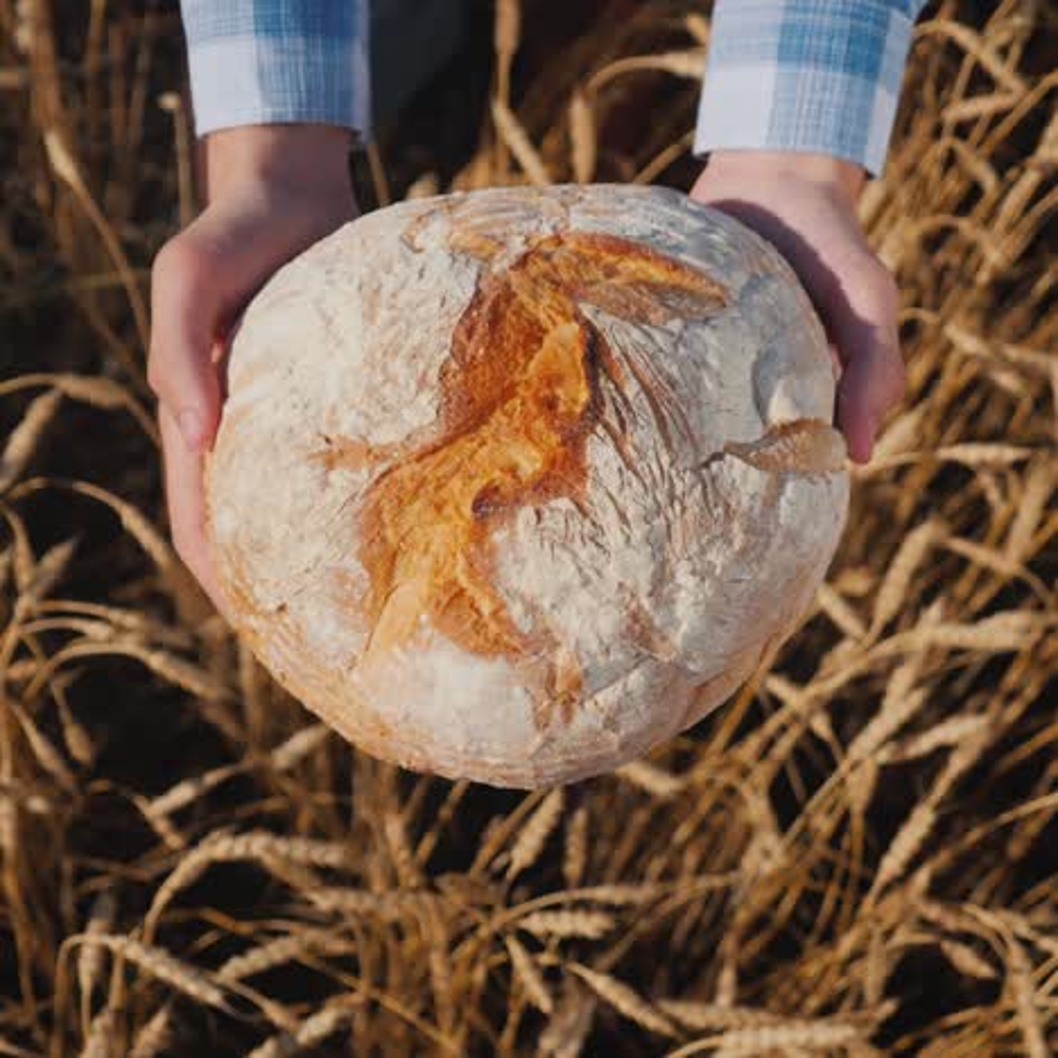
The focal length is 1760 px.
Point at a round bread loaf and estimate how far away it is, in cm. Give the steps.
Location: (525, 475)
Edges: (227, 597), (828, 353)
Apparent size = sqrt((828 - 227)^2 + (597 - 353)^2) = 649 px
Actual size ≈ 25.5 cm
Distance = focal length * actual size / apparent size = 1760 * 25.5 / 649 = 69.2 cm
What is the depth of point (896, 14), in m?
0.835
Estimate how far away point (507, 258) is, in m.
0.710
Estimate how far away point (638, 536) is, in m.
0.675
